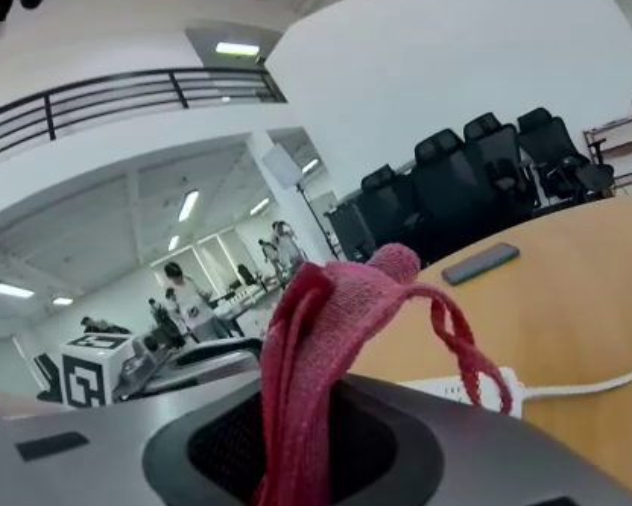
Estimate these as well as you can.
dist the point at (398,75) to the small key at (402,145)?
Not in this picture

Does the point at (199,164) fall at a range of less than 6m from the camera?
Yes

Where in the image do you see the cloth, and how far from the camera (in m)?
(303,373), 0.08m

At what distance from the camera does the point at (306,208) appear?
2.82m

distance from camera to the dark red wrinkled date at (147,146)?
Not in this picture

